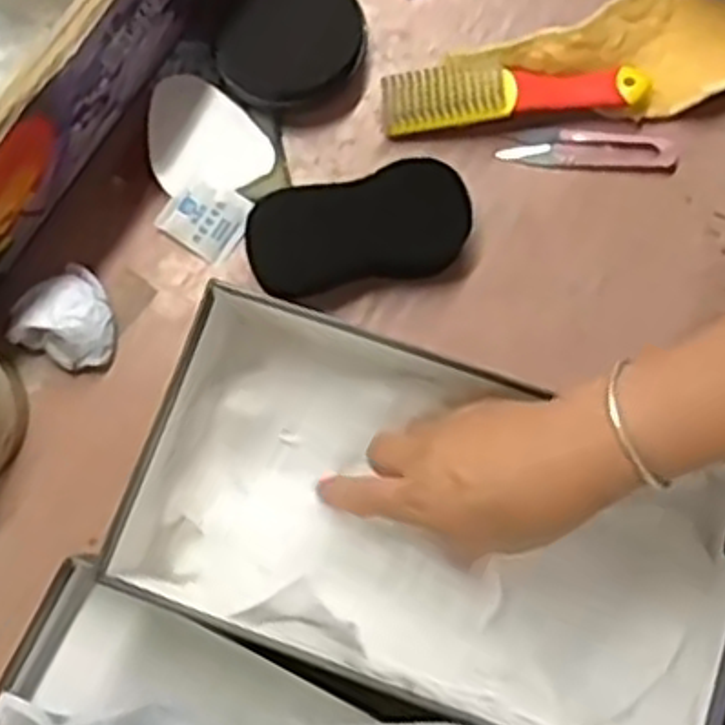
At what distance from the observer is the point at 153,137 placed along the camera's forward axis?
63.9 centimetres

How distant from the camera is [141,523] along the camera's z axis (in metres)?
0.578

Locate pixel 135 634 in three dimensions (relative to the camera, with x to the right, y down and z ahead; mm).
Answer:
(-116, 137, 568)

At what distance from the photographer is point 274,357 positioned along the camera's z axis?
1.976 ft

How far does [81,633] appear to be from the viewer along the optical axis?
57.2 cm

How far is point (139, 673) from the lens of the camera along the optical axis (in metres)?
0.570

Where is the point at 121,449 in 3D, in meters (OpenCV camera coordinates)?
(-0.139, 0.048, 0.625)

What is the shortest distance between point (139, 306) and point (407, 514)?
0.215 meters

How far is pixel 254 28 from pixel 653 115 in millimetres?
247

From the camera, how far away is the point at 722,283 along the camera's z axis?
62.1cm

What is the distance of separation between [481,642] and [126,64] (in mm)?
372

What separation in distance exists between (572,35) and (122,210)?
0.946 ft

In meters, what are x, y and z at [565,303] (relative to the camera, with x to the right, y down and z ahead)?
(0.118, -0.036, 0.621)

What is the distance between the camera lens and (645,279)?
624 millimetres

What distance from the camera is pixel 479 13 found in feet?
2.145

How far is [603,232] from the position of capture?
627 millimetres

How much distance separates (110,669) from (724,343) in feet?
1.147
